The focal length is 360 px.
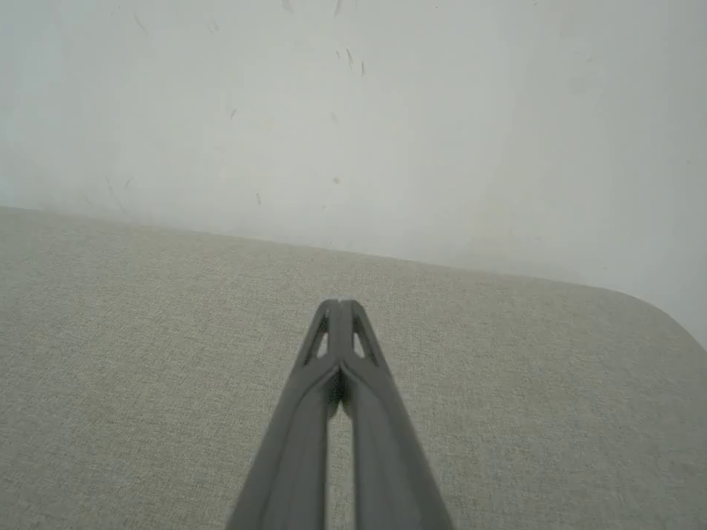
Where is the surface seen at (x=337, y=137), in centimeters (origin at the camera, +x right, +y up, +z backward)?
(-2.2, 17.8, -52.1)

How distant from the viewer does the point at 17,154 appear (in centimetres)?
61.7

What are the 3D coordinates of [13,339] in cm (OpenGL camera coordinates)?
(-27.1, -5.9, -27.2)

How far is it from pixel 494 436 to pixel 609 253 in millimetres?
425

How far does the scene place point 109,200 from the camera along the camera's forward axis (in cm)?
63.6

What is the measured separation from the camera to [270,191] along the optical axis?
57.8cm

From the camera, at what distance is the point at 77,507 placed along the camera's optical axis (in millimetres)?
179

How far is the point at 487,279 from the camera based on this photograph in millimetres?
424

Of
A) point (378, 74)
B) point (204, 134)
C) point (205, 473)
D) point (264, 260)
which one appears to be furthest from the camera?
point (204, 134)

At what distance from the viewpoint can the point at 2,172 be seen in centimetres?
64.0

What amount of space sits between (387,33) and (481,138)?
173 millimetres

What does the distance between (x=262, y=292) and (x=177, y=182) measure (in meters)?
0.351

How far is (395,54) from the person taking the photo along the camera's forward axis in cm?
46.2

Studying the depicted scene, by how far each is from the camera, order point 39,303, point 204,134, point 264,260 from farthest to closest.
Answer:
point 204,134 > point 264,260 > point 39,303

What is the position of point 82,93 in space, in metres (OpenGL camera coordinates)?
(-0.407, 0.258, -0.546)

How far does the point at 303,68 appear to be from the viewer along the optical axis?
0.486 meters

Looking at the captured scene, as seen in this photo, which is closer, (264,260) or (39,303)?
(39,303)

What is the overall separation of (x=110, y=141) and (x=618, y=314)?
74.1cm

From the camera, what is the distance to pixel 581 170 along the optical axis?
49.0 cm

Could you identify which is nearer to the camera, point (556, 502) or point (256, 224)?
point (556, 502)

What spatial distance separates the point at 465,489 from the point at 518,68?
1.498ft

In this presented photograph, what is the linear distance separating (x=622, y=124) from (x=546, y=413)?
39.1 cm

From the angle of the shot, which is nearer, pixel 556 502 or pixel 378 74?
pixel 556 502
